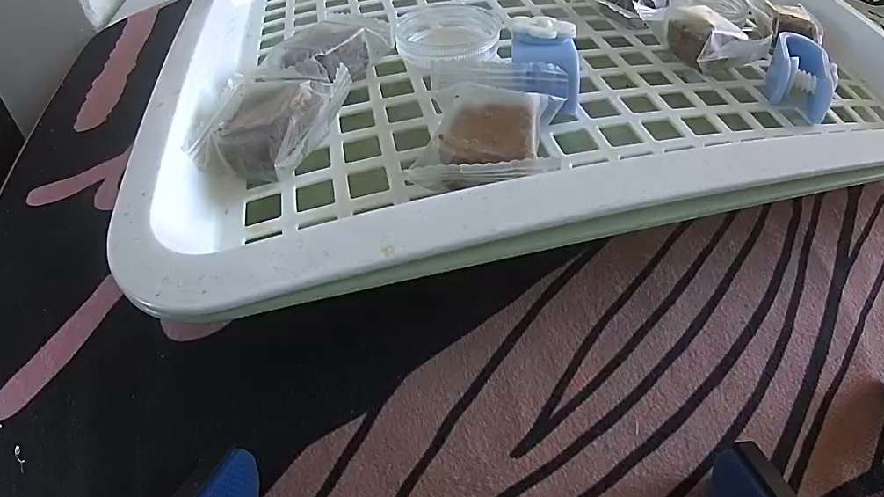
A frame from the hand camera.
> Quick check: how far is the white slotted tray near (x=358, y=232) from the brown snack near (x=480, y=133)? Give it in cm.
4.7 centimeters
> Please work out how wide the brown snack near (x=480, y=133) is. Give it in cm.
2.5 centimeters
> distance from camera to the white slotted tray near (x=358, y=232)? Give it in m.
0.103 meters
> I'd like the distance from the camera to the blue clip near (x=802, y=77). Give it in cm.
16.5 centimeters
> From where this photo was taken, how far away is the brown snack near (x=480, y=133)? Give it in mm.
131 millimeters
